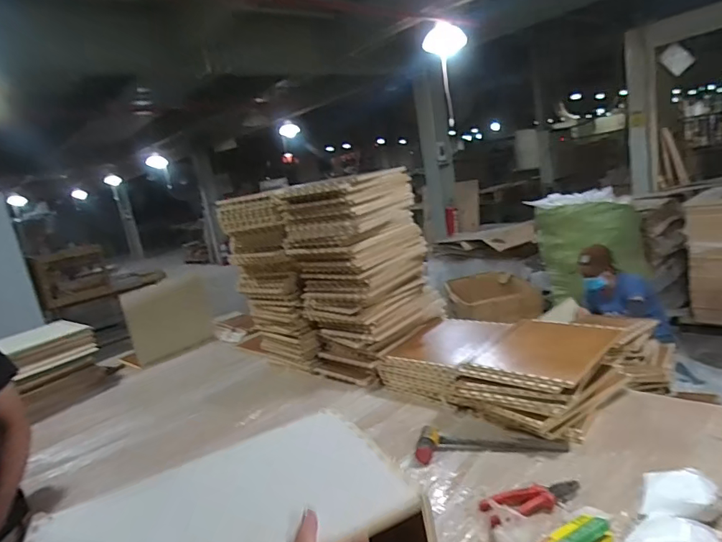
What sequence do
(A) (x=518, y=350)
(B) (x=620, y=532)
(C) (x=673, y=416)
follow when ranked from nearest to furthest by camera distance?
(B) (x=620, y=532), (C) (x=673, y=416), (A) (x=518, y=350)

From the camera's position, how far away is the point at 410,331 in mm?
1569

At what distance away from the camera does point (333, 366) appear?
63.73 inches

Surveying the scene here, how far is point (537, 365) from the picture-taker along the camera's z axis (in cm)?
139.3

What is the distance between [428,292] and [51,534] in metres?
1.309

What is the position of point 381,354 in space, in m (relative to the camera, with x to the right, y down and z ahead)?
(0.063, 0.259, 1.454)

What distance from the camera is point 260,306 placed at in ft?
5.649

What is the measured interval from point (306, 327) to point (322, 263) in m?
0.299

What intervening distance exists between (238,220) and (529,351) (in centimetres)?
104.2

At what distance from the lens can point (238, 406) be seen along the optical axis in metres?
1.459

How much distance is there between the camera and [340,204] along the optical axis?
4.424 ft

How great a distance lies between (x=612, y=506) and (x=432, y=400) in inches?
20.89

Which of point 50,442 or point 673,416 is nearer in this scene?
point 673,416

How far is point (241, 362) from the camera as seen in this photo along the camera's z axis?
179.6 cm

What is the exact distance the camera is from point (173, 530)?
58.1cm

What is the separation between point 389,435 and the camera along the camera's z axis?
1.197m

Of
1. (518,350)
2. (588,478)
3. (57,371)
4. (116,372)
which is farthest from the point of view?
(116,372)

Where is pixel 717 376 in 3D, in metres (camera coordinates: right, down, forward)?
(1.695, 0.501, 2.213)

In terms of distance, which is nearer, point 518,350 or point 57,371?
point 518,350

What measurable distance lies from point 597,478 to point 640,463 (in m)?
0.097

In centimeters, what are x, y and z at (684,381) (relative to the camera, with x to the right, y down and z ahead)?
(145.0, 49.4, 208.5)

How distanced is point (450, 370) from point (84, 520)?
3.018ft

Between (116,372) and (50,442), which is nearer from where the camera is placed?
(50,442)
